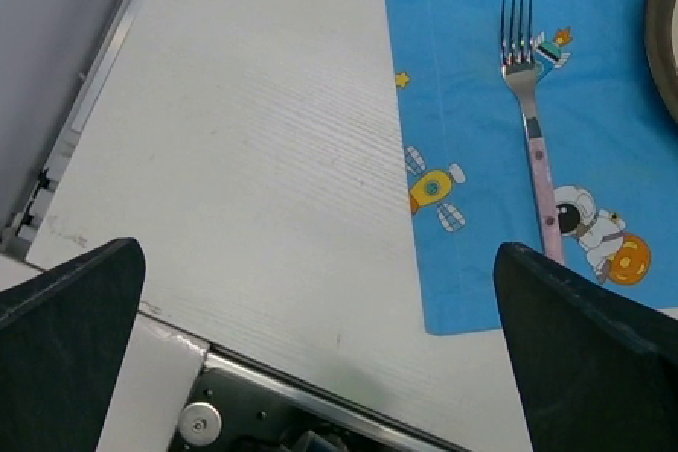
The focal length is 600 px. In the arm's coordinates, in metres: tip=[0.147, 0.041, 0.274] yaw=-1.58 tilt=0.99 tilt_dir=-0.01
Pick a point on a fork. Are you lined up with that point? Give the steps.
Fork: at (518, 64)
Spot straight below the gripper: (337, 248)
Error right in the image ≈ 0.129 m
Error up in the image ≈ 0.130 m
Image right, in the arm's axes = (cos(yaw), sin(yaw)) = (cos(-1.58), sin(-1.58)) = (-0.009, -1.000)
Image up, in the arm's axes = (-sin(yaw), cos(yaw)) = (1.000, -0.009)
Move = error right × image right + error up × image up = 0.129 × (-0.009, -1.000) + 0.130 × (1.000, -0.009) = (0.129, -0.130) m
Target = tip + move = (0.147, 0.041) + (0.129, -0.130) = (0.276, -0.089) m
Distance to move = √(0.129² + (-0.130)²) = 0.183 m
Lined up (within 0.02 m)? 0.183 ≥ 0.02, so no
